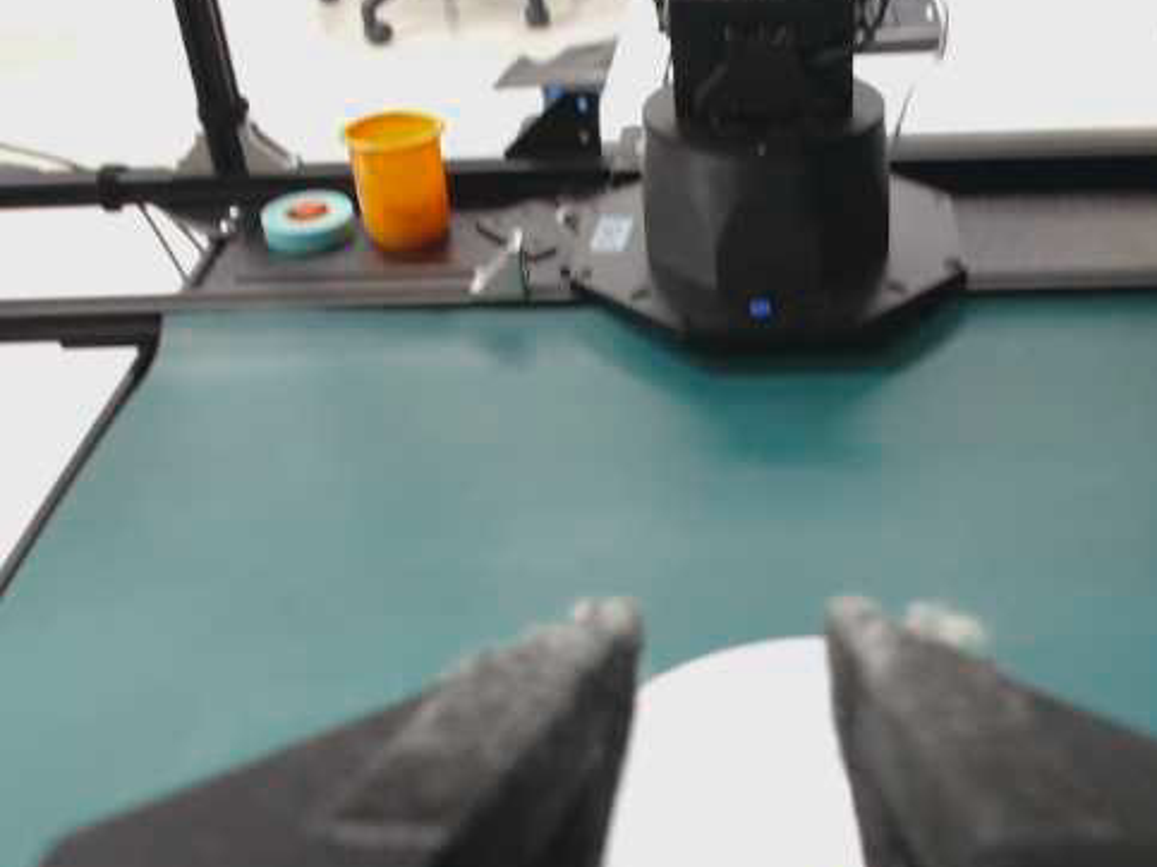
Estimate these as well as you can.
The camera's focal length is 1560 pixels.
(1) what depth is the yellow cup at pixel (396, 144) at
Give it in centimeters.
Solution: 84.9 cm
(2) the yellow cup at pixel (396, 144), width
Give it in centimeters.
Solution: 4.7 cm
